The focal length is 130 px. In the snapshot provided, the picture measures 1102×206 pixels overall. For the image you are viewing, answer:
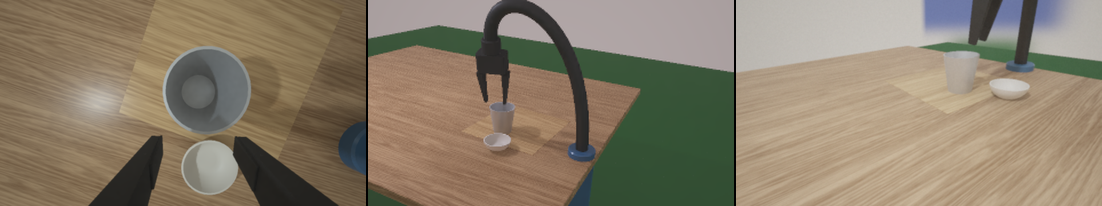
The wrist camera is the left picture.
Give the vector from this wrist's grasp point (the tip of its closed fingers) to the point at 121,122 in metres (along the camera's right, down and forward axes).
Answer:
(-0.122, 0.002, 0.133)

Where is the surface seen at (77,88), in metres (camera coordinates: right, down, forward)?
(-0.186, -0.026, 0.236)

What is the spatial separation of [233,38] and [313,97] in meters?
0.17

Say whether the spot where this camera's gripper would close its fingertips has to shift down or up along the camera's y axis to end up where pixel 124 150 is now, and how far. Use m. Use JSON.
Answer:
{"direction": "down", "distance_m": 0.052}

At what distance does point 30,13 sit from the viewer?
0.748 feet

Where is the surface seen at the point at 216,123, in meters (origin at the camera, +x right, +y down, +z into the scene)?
(0.039, 0.024, 0.152)

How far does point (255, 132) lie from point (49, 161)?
1.245 feet

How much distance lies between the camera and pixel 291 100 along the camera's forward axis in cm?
22.8

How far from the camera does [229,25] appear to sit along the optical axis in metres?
0.22

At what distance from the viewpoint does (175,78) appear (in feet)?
0.54

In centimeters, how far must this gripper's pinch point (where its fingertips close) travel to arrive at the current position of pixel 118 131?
18.6

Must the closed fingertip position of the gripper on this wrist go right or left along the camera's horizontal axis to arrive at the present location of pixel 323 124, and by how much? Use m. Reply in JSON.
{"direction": "right", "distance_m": 0.232}

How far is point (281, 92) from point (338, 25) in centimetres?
13.8

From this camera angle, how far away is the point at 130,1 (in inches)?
8.78

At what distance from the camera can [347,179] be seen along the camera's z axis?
0.24 m

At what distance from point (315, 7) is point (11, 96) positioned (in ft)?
1.78

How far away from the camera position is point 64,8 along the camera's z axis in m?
0.23

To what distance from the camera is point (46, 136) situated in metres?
0.24

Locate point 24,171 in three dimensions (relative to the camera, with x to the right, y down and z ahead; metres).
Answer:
(-0.297, 0.128, 0.250)

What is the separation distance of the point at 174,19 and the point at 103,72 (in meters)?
0.15

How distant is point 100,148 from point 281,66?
0.35 m

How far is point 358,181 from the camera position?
237 mm
